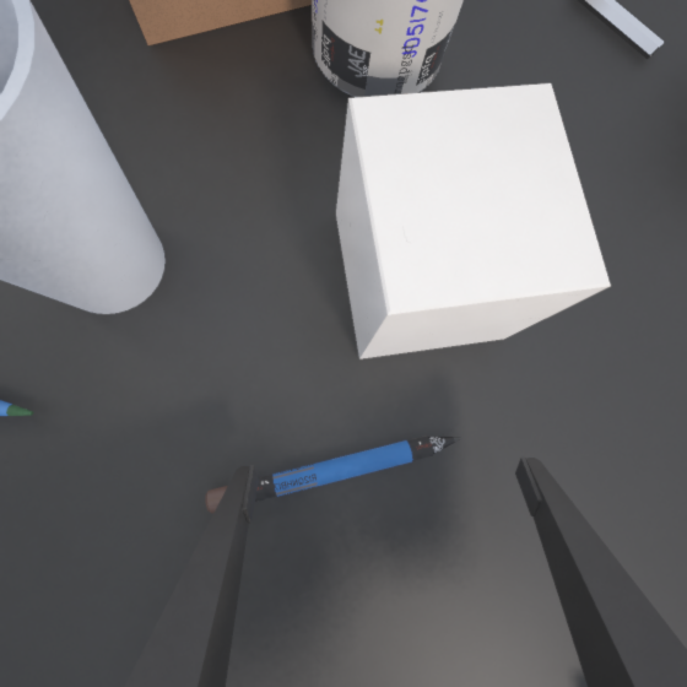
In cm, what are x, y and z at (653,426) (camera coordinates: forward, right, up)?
(18.5, 13.6, -3.6)

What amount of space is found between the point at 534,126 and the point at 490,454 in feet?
0.403

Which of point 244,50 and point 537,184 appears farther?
point 244,50

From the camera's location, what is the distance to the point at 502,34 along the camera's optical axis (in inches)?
8.83

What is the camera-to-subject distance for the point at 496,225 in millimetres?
121

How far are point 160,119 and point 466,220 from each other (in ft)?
0.528

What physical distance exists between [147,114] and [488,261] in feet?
0.582

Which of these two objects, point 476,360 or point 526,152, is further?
point 476,360

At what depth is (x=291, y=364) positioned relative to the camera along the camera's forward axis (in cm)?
17.9

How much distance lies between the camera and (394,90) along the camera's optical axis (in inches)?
7.81

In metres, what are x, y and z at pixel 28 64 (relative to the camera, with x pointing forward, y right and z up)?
(0.082, -0.061, 0.054)

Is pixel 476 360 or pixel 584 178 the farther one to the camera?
pixel 584 178

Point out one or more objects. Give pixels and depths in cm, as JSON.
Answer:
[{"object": "box", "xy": [460, 217], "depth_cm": 12.1}, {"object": "cup", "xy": [64, 184], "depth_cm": 10.2}, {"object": "pen", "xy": [340, 468], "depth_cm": 16.3}]

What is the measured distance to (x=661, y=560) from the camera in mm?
173

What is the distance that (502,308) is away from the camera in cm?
12.8

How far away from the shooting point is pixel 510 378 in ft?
0.606

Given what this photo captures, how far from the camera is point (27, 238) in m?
0.105

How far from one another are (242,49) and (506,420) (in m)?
0.218
